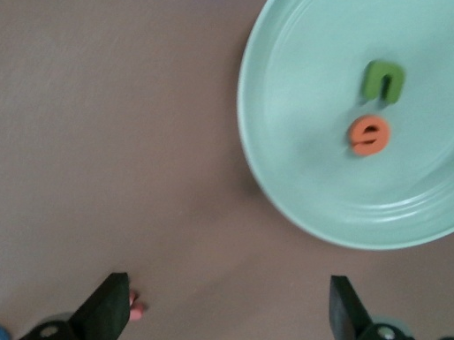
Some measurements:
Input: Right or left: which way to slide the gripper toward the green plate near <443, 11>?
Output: right
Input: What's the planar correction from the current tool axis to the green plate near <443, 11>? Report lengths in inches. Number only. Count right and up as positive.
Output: 4.9, 5.6
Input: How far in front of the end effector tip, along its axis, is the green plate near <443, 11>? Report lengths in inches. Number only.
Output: 2.2
